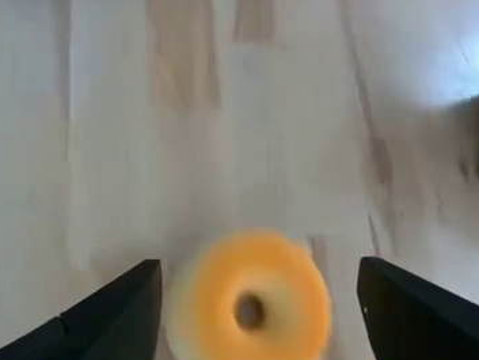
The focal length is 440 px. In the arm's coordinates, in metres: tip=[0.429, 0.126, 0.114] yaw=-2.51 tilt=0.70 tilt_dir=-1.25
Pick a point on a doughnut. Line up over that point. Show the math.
Doughnut: at (253, 311)
Going straight down, the gripper lands at: (200, 312)
Error right in the picture ~ 0.030 m
Error up in the picture ~ 0.002 m
Picture right, in the arm's axes = (cos(yaw), sin(yaw)) = (cos(-2.51), sin(-2.51)) = (-0.807, -0.590)
Picture up, in the arm's axes = (-sin(yaw), cos(yaw)) = (0.590, -0.807)
Move = error right * picture right + error up * picture up = 0.030 * (-0.807, -0.590) + 0.002 * (0.590, -0.807) = (-0.023, -0.019) m
Target = tip + move = (0.429, 0.126) + (-0.023, -0.019) = (0.406, 0.107) m
Distance to move = sqrt((-0.023)**2 + (-0.019)**2) = 0.030 m
Already lined up (within 0.02 m)? 0.030 >= 0.02, so no
